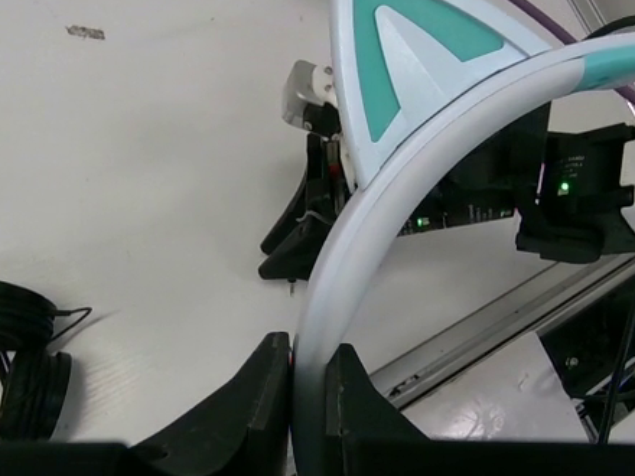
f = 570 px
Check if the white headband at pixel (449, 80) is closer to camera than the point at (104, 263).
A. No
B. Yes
B. Yes
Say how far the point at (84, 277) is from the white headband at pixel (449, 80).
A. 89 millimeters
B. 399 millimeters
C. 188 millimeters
B. 399 millimeters
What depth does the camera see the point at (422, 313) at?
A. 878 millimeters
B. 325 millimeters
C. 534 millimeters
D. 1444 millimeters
C. 534 millimeters
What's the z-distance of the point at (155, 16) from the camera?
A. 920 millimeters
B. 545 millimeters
B. 545 millimeters
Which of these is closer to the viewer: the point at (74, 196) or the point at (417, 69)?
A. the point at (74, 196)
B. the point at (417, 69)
B. the point at (417, 69)
